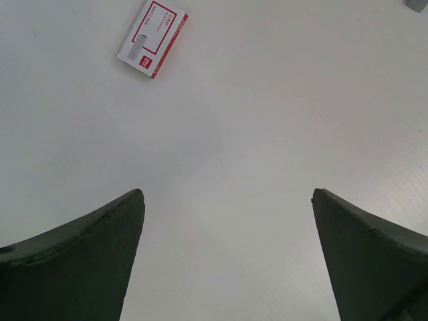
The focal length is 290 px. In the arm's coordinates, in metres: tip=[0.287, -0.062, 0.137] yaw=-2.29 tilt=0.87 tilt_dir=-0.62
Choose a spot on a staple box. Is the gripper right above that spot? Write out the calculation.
Staple box: at (152, 38)
Spot straight below the gripper: (246, 179)
Offset right in the picture: about -0.086 m
Offset up in the picture: about 0.133 m
Picture right, in the arm's axes = (cos(yaw), sin(yaw)) = (cos(-2.29), sin(-2.29)) = (-0.659, -0.752)
Picture up, in the arm's axes = (-sin(yaw), cos(yaw)) = (0.752, -0.659)
Move = offset right * picture right + offset up * picture up = -0.086 * (-0.659, -0.752) + 0.133 * (0.752, -0.659) = (0.157, -0.023) m
Goal = tip + move = (0.287, -0.062) + (0.157, -0.023) = (0.444, -0.085) m
Length of the move = sqrt(0.157^2 + (-0.023)^2) = 0.159 m
Lined up (within 0.02 m)? 0.159 >= 0.02, so no
